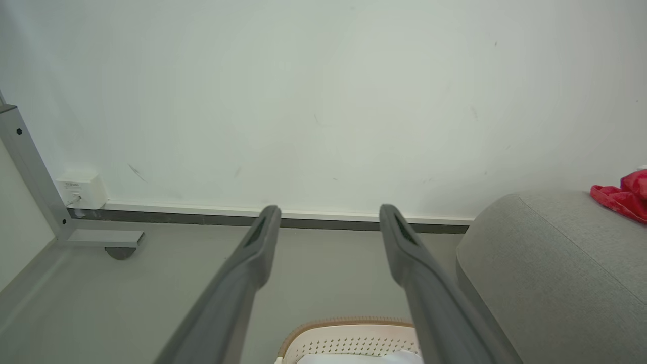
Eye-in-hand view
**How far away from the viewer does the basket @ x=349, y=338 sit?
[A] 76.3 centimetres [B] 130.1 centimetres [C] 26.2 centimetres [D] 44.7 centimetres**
[D] 44.7 centimetres

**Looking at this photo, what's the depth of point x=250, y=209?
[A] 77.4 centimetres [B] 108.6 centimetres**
[A] 77.4 centimetres

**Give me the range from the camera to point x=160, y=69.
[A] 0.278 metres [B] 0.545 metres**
[B] 0.545 metres

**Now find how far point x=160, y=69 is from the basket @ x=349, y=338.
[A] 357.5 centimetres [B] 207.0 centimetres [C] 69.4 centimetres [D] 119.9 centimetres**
[C] 69.4 centimetres

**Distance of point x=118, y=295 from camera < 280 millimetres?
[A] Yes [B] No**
[B] No

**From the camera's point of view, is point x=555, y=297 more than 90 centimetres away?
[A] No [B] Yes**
[A] No

